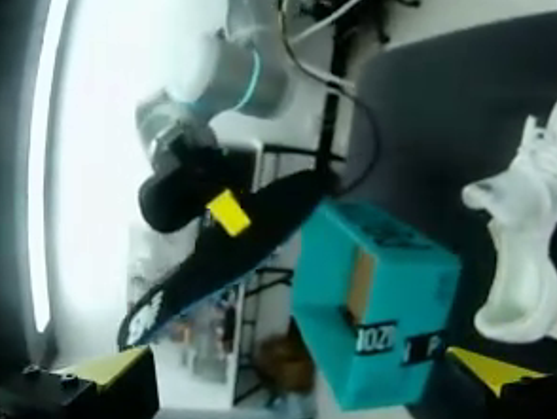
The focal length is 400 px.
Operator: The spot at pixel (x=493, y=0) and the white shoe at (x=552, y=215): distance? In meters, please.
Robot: 1.66 m.
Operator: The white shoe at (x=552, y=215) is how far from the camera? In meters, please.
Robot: 0.33 m.
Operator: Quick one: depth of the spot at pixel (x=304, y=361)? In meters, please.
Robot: 3.38 m.
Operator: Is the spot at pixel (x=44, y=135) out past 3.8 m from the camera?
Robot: No.
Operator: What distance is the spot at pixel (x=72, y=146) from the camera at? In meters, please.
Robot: 3.06 m.
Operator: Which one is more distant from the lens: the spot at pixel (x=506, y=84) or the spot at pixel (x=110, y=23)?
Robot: The spot at pixel (x=110, y=23).
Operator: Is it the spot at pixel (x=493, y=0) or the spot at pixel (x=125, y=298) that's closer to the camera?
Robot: The spot at pixel (x=493, y=0).
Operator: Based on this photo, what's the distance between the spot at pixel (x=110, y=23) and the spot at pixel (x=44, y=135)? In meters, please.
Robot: 1.06 m.
